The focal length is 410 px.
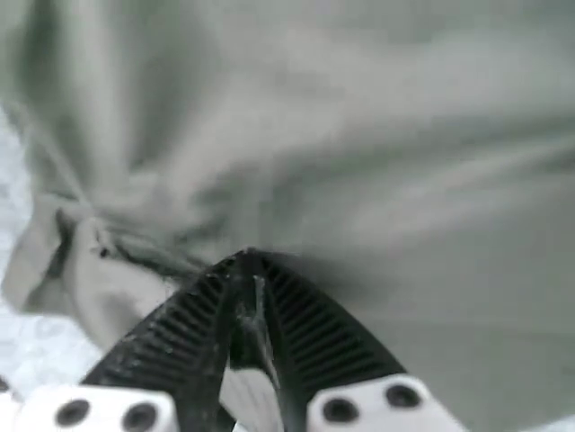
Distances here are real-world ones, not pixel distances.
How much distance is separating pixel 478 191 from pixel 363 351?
5.4 centimetres

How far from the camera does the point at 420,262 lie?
121mm

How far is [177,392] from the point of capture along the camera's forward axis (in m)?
0.080

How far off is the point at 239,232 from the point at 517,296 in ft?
0.279

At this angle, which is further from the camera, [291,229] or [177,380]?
[291,229]

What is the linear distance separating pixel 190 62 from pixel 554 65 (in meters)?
0.085

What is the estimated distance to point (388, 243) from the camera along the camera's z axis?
11.9cm

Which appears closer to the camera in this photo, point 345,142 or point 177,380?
point 177,380

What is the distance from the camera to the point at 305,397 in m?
0.080

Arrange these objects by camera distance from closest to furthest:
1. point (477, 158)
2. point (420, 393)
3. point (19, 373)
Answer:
1. point (420, 393)
2. point (477, 158)
3. point (19, 373)

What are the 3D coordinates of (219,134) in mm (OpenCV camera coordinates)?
(-17, -20, 109)

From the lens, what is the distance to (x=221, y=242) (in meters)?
0.126

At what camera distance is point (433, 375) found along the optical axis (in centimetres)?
13.9

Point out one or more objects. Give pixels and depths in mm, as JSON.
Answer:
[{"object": "olive cloth", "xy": [378, 152], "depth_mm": 107}]

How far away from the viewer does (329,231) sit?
120 mm

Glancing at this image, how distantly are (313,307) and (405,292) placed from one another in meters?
0.037

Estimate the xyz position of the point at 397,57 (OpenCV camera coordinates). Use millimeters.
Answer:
(27, -36, 96)

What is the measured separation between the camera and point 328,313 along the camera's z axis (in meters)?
0.102
